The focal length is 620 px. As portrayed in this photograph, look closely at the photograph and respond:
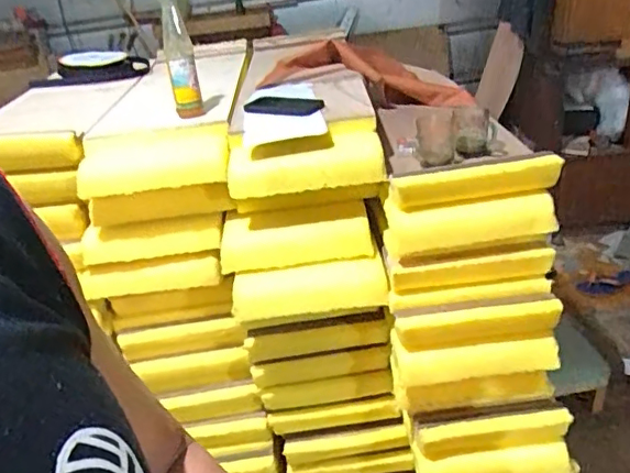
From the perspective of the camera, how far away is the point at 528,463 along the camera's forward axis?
48.62 inches

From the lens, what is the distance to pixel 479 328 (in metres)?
1.18

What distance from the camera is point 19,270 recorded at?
0.26 meters

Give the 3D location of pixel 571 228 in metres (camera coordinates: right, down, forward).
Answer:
(1.114, -0.036, 2.690)

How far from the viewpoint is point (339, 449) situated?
1428mm

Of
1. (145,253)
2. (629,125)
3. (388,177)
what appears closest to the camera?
(388,177)

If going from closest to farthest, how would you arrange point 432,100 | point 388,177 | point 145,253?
point 388,177 → point 145,253 → point 432,100

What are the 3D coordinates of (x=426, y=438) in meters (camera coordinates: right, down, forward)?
(0.220, 0.399, 1.224)

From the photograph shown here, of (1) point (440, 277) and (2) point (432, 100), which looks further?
(2) point (432, 100)

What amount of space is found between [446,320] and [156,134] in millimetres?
711

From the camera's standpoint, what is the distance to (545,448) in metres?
1.23

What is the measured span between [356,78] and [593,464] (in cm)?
116.4

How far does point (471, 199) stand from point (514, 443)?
1.659ft

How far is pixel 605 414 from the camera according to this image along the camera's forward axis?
1.72m

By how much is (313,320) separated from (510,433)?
45.3 cm

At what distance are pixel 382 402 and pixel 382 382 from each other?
0.167 feet

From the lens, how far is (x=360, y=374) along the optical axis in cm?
134.0

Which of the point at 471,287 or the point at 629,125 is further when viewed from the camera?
the point at 629,125

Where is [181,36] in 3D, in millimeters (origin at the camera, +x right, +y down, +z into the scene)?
(-285, -427, 1323)

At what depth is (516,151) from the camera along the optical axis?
124.7 centimetres

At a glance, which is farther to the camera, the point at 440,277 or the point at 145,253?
the point at 145,253

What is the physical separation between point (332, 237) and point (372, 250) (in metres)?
0.08

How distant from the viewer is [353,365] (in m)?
1.33
